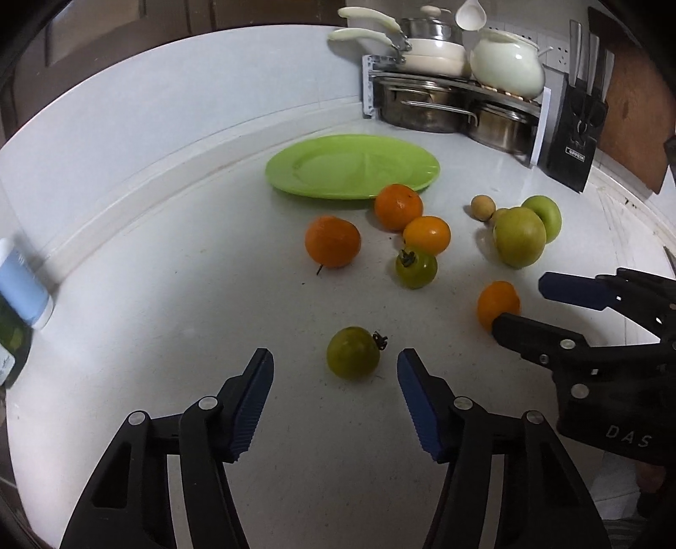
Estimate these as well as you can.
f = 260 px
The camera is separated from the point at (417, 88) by 0.379 meters.
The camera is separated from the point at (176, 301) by 0.183 meters.
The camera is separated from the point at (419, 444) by 0.110 meters.
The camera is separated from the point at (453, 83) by 0.336 meters.
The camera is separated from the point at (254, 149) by 0.393 meters.
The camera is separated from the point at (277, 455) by 0.110 meters.
